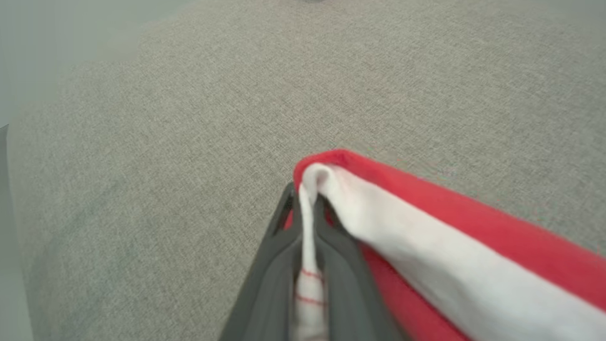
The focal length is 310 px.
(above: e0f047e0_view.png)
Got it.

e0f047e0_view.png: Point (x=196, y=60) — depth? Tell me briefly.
Roughly 282 millimetres.
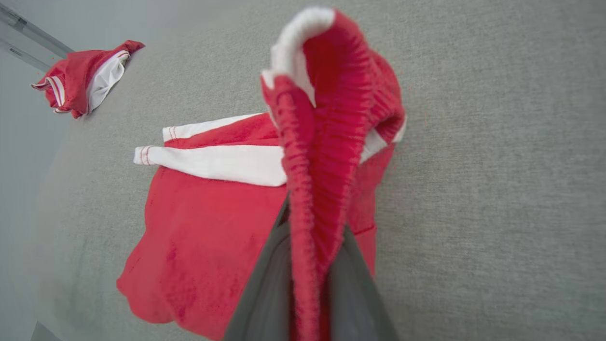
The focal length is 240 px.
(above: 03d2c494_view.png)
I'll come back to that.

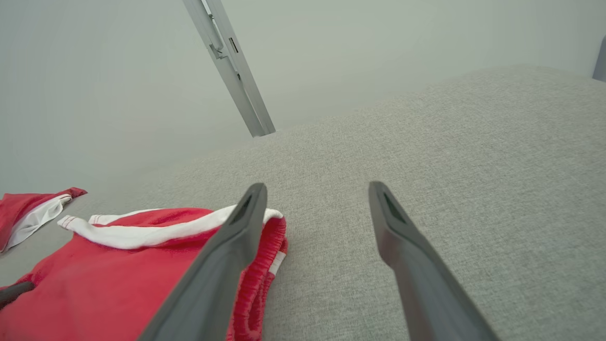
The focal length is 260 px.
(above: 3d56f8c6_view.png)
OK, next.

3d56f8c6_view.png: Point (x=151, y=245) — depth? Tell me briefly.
Around 237 millimetres.
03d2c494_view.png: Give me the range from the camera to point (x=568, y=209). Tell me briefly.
110 millimetres, roughly.
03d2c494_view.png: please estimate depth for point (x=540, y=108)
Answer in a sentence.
That's 128 millimetres.
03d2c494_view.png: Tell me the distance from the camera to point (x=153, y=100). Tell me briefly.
Depth: 312 millimetres.
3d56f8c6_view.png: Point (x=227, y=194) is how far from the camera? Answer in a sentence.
It's roughly 306 millimetres from the lens.
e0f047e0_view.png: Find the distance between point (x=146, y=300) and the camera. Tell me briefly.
160 millimetres from the camera.
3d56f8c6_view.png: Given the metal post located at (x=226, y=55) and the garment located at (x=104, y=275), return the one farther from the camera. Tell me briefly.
The metal post, I'd say.
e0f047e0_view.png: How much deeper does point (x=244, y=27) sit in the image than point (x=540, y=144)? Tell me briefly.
Around 137 millimetres, I think.
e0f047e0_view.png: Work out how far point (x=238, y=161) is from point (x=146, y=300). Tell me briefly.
About 92 millimetres.
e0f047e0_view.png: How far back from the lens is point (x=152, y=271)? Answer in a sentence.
It's roughly 168 millimetres from the lens.
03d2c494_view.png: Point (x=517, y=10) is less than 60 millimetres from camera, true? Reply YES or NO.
NO.
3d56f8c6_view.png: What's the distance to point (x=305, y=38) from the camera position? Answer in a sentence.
It's about 612 millimetres away.
